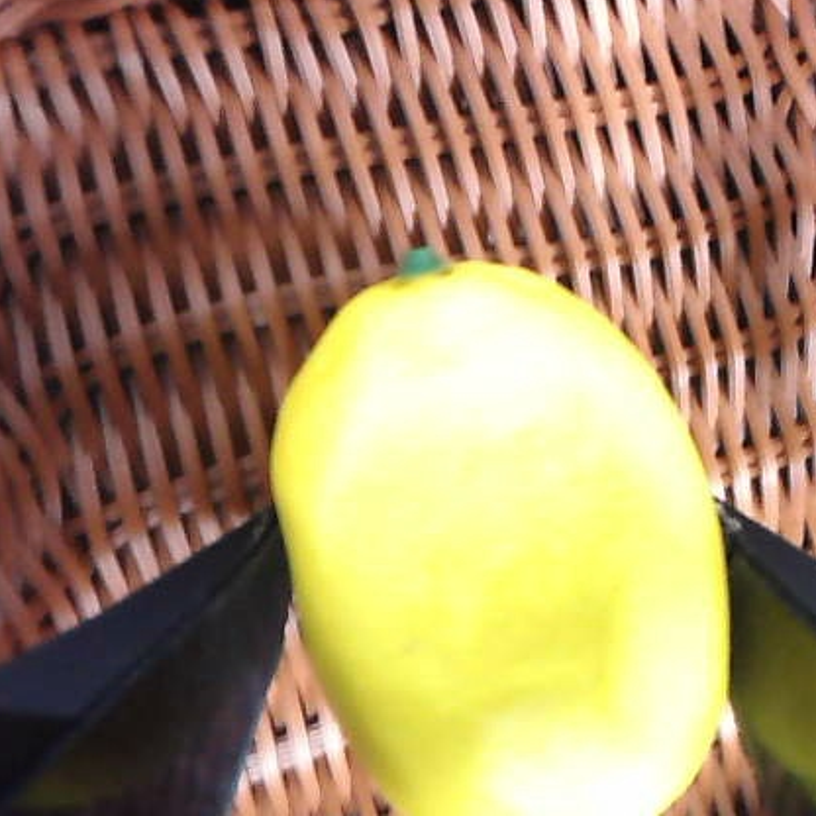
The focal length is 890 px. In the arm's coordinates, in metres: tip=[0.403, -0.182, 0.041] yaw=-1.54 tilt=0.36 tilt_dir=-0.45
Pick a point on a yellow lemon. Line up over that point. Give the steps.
Yellow lemon: pixel (501, 560)
Spot straight below the gripper: (496, 526)
Error right in the image ≈ -0.005 m
Error up in the image ≈ 0.004 m
Image right, in the arm's axes = (cos(yaw), sin(yaw)) = (cos(-1.54), sin(-1.54)) = (0.031, -1.000)
Image up, in the arm's axes = (-sin(yaw), cos(yaw)) = (1.000, 0.031)
Move = error right * image right + error up * image up = -0.005 * (0.031, -1.000) + 0.004 * (1.000, 0.031) = (0.004, 0.005) m
Goal = tip + move = (0.403, -0.182) + (0.004, 0.005) = (0.407, -0.177) m
Distance to move = sqrt(0.004^2 + 0.005^2) = 0.006 m
Lined up to begin with (within 0.02 m)? 0.006 < 0.02, so yes
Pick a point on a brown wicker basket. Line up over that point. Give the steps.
Brown wicker basket: pixel (736, 171)
Spot straight below the gripper: (496, 526)
Error right in the image ≈ 0.047 m
Error up in the image ≈ 0.057 m
Image right, in the arm's axes = (cos(yaw), sin(yaw)) = (cos(-1.54), sin(-1.54)) = (0.031, -1.000)
Image up, in the arm's axes = (-sin(yaw), cos(yaw)) = (1.000, 0.031)
Move = error right * image right + error up * image up = 0.047 * (0.031, -1.000) + 0.057 * (1.000, 0.031) = (0.058, -0.045) m
Goal = tip + move = (0.403, -0.182) + (0.058, -0.045) = (0.461, -0.227) m
Distance to move = sqrt(0.058^2 + (-0.045)^2) = 0.073 m
Lined up to begin with (within 0.02 m)? 0.073 >= 0.02, so no
